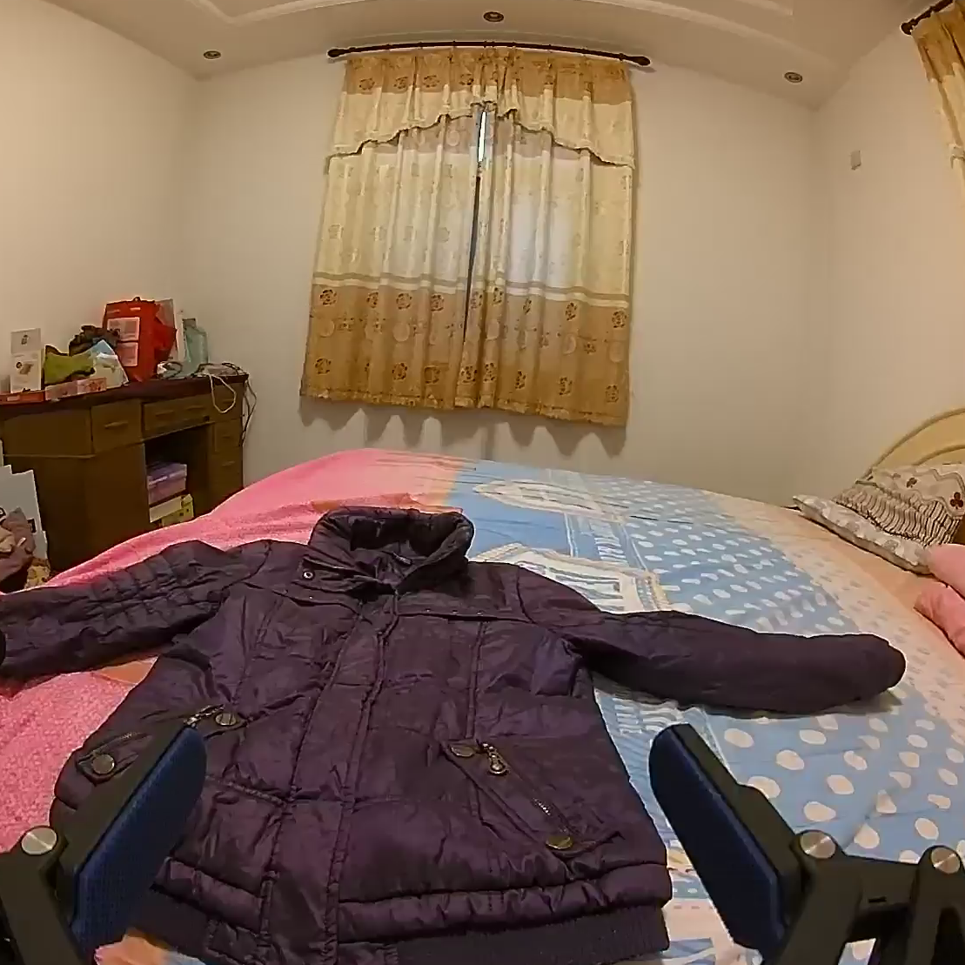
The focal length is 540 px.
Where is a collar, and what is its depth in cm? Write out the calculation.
Position in the image: (398, 548)
Edge pixels: (308, 544), (465, 552)
Apparent size = √((465 − 308)² + (552 − 544)²) = 157 px
Actual size ≈ 19.2 cm
Distance from the camera = focal length × actual size / apparent size = 540 × 19.2 / 157 = 66.0 cm
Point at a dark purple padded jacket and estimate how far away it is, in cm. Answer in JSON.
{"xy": [418, 807], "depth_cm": 30.4}
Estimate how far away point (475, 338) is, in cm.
199.5
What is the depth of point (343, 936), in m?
0.23
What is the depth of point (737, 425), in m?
1.88
